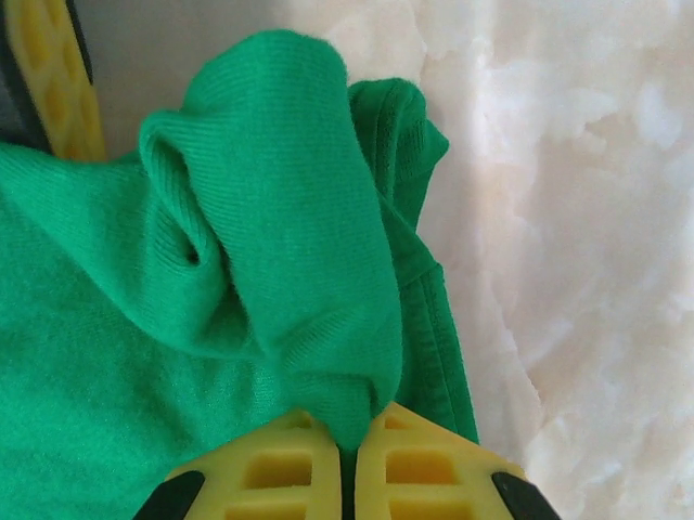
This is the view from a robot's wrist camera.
Find the distance between the pale marbled desk at (x=564, y=217) and the spot at pixel (x=385, y=466). A rough figure will do. 12 cm.
What is the depth value of the spot at pixel (x=37, y=112)? A rough figure will do. 7 cm.
I'm wondering how far the spot at pixel (x=287, y=345) is from the spot at pixel (x=512, y=273). A rough figure will do. 11 cm.
Distance from the spot at pixel (x=554, y=147) to the spot at pixel (x=642, y=406)? A rough figure will do. 13 cm.
how far away is the spot at pixel (x=554, y=147) from the camera in this shot
A rough figure will do. 15 cm.
